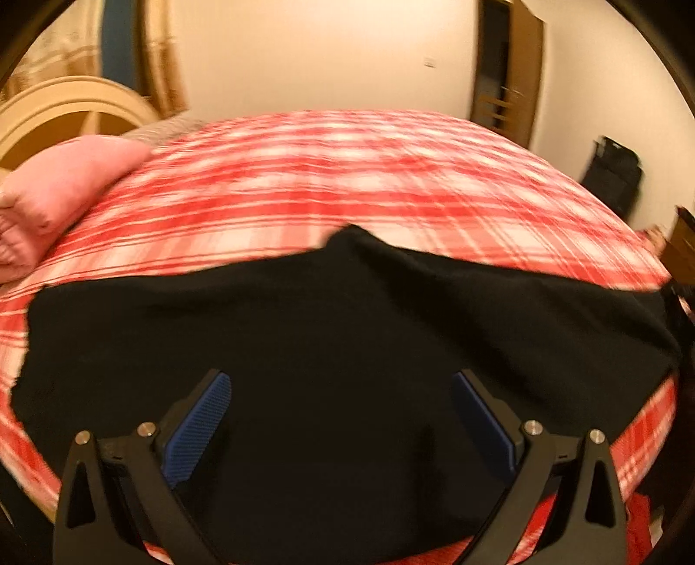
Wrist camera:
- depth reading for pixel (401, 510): 7.9 centimetres.
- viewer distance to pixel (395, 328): 14.8 centimetres.
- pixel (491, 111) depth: 149.2 centimetres.
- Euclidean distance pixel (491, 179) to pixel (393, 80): 170.8 centimetres.
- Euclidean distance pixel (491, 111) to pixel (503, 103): 15.3 centimetres.
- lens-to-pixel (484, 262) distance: 20.3 centimetres.
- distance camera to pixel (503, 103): 134.6 centimetres.
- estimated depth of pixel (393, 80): 141.1 centimetres.
